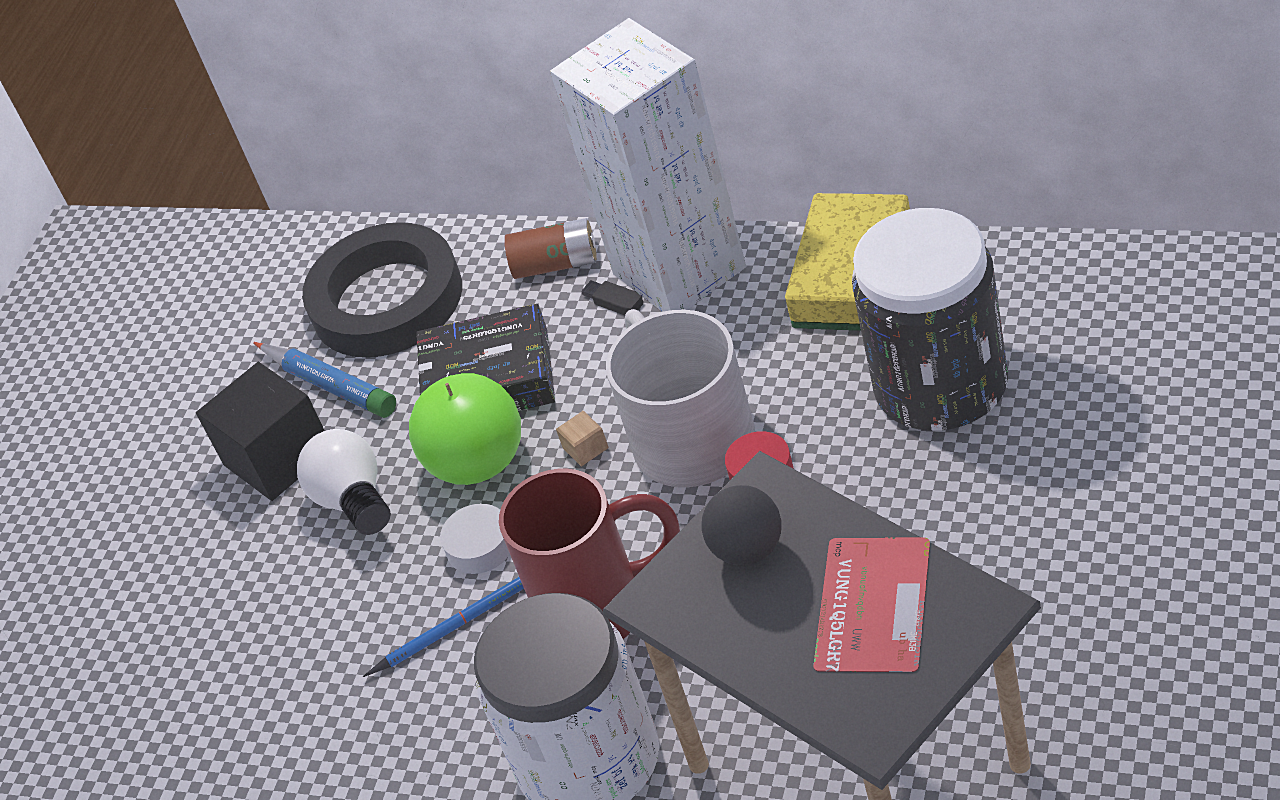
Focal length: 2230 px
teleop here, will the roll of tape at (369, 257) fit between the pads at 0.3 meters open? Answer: yes
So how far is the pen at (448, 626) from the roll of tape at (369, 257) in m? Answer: roughly 0.4 meters
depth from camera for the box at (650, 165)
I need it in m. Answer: roughly 1.5 meters
